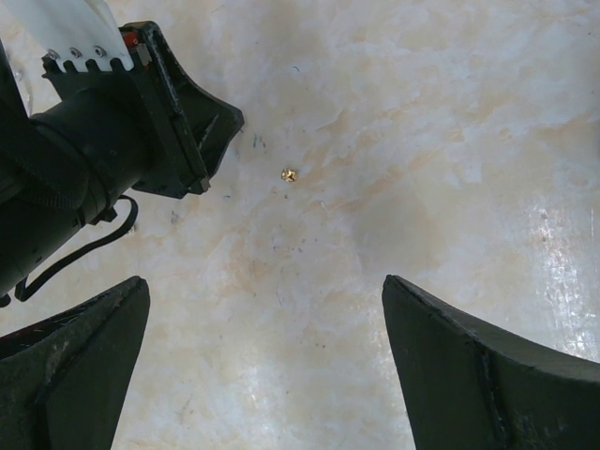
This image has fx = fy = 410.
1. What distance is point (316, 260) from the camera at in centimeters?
31.4
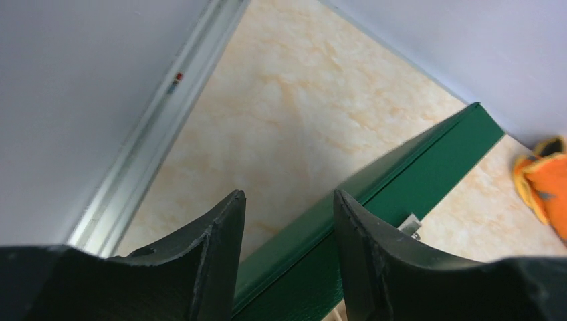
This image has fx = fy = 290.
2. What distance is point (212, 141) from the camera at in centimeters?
34.3
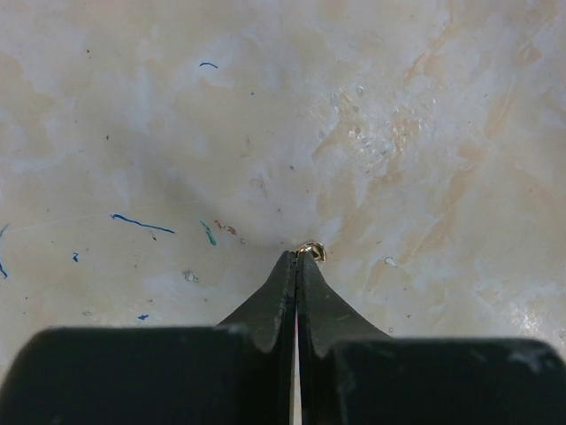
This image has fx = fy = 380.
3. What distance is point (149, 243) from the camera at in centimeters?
15.4
